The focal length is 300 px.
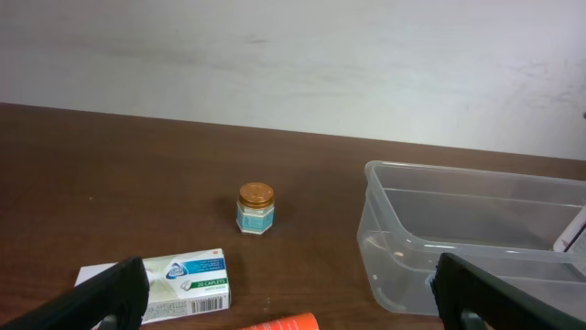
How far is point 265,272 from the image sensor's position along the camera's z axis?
0.309m

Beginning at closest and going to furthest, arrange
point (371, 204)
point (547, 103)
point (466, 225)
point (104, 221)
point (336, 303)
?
point (336, 303) → point (371, 204) → point (104, 221) → point (466, 225) → point (547, 103)

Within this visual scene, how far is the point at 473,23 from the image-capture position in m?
0.550

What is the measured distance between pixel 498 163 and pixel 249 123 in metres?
0.535

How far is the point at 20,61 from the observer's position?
0.550 metres

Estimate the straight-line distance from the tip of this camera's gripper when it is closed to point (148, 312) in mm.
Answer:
205

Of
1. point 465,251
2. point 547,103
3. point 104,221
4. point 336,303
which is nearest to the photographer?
point 465,251

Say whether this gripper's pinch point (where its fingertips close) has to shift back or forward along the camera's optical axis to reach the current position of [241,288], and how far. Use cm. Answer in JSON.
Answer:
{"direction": "forward", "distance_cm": 19.4}

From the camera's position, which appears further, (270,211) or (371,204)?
(270,211)

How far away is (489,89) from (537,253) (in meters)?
0.486

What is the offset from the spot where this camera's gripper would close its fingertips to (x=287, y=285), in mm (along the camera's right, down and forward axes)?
(-5, 87, 204)

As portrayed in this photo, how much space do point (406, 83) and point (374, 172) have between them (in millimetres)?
362

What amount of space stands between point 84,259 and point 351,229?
11.71 inches

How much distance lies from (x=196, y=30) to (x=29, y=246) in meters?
0.414

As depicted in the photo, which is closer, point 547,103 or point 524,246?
point 524,246

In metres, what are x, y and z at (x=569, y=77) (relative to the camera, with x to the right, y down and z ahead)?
(0.568, -0.183, 0.609)

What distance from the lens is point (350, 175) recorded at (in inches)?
19.86

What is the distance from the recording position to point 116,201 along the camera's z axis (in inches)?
14.83

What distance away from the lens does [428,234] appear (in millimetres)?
383

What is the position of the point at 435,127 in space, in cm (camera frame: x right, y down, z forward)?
(31.1, -8.3, 65.2)

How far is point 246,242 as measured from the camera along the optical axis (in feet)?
1.124

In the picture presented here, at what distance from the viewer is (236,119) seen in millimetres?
623

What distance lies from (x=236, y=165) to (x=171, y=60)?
9.90 inches

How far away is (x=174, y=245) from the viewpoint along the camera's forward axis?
325 millimetres

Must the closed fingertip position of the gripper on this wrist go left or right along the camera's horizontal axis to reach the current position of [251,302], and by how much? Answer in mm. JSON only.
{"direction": "left", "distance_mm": 39}

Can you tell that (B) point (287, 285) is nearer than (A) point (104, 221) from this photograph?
Yes

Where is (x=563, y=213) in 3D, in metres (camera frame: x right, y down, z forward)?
(0.336, 0.059, 0.366)
